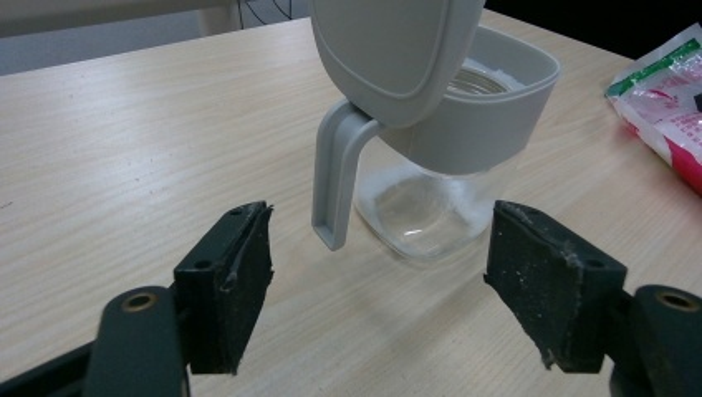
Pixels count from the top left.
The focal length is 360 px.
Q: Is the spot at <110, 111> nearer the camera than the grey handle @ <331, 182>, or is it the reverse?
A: grey handle @ <331, 182>
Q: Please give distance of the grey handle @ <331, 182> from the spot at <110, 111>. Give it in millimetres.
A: 247
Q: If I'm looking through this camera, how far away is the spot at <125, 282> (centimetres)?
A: 18.6
